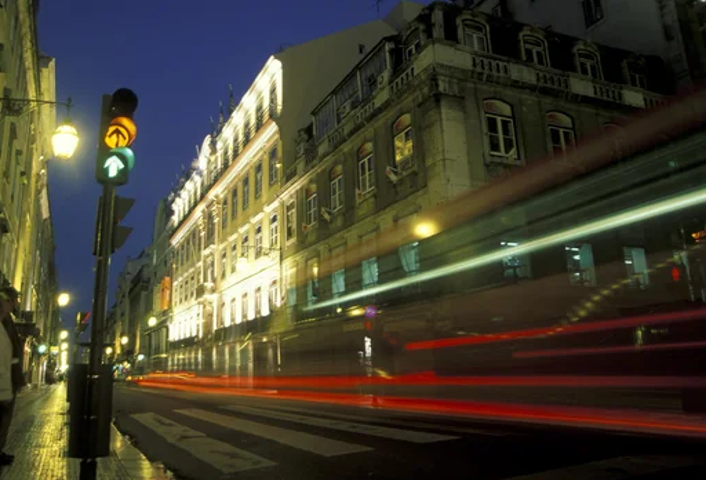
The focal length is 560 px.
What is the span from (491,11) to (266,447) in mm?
30207

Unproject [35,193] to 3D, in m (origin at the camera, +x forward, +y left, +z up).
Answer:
(35.50, 20.75, 3.02)

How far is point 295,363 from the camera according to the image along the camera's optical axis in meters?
24.3

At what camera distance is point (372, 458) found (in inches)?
219

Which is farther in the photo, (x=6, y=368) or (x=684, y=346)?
(x=684, y=346)

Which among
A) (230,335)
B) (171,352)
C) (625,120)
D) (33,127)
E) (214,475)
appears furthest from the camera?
(171,352)

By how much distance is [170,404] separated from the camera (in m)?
15.0

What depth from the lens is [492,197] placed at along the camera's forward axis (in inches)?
715

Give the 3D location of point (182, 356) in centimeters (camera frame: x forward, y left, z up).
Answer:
(4884, 1504, -1027)

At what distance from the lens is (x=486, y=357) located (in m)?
13.0

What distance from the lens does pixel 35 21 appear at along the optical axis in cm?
2497

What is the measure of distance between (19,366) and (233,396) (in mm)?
15378

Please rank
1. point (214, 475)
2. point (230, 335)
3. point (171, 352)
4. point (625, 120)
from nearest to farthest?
point (214, 475), point (625, 120), point (230, 335), point (171, 352)

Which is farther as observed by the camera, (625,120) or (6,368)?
(625,120)

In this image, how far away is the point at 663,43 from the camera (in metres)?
24.0

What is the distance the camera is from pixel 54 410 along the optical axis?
1416 cm

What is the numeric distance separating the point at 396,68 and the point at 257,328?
665 inches

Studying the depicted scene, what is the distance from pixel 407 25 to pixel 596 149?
849 cm

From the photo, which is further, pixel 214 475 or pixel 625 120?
pixel 625 120

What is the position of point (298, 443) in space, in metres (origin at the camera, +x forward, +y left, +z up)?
(6.71, 0.66, -2.43)

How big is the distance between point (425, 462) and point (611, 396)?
770 centimetres

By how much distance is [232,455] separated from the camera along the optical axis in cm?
614

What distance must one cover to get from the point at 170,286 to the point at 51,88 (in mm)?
27557
